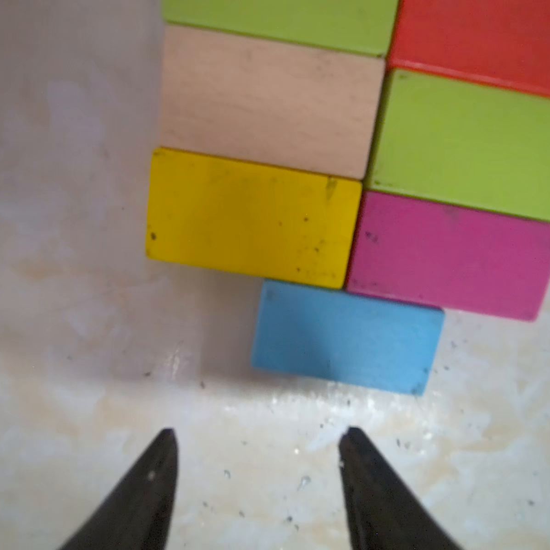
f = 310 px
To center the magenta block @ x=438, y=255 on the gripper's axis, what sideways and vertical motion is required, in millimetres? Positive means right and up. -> 54, 50
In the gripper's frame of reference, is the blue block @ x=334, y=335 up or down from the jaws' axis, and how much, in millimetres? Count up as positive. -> 26
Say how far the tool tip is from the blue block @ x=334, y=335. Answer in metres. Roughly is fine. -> 0.04
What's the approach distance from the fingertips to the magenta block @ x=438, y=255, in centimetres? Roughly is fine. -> 2
